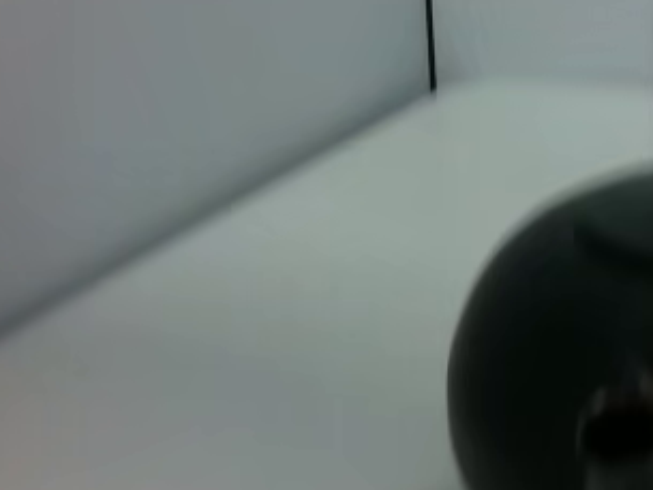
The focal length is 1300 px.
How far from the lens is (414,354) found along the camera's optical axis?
44.1 cm

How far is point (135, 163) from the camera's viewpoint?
55.0cm

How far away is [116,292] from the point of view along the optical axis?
0.522 m

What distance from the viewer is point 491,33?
0.769 meters

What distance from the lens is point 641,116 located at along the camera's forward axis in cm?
68.6

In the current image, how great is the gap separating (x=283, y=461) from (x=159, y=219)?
211 mm

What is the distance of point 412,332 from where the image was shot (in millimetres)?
458

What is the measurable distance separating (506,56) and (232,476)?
1.487 ft

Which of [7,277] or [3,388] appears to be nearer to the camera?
[3,388]

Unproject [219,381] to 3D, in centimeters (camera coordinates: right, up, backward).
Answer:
(-3.6, -4.6, -43.6)

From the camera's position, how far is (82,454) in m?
0.396

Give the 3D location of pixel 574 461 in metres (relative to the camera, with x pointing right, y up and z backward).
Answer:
(0.050, -0.044, -0.261)

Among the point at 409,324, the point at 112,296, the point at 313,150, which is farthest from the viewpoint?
the point at 313,150

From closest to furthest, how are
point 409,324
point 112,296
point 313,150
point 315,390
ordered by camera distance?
1. point 315,390
2. point 409,324
3. point 112,296
4. point 313,150

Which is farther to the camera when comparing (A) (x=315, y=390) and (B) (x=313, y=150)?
(B) (x=313, y=150)

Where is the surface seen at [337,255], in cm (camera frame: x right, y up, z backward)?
(0.4, -0.4, -53.6)

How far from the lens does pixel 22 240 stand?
496mm

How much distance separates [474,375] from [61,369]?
211 mm

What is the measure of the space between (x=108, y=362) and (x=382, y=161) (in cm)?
23.8

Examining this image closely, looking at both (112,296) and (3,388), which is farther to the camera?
(112,296)

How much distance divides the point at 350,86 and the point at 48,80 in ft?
0.771

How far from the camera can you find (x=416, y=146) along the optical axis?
0.674m

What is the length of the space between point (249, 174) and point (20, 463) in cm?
25.6
